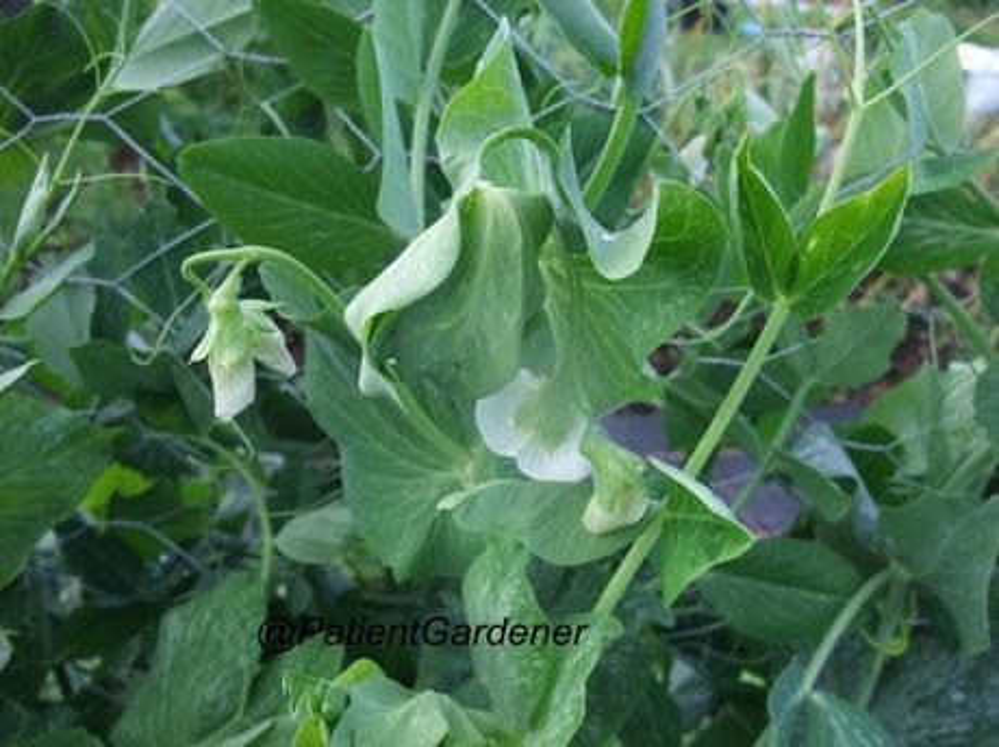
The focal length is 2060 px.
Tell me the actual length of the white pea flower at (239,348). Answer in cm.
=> 2.5
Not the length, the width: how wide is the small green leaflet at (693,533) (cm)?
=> 1.6
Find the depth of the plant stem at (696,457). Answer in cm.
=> 39.8
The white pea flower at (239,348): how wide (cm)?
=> 1.7
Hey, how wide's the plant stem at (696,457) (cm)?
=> 0.3
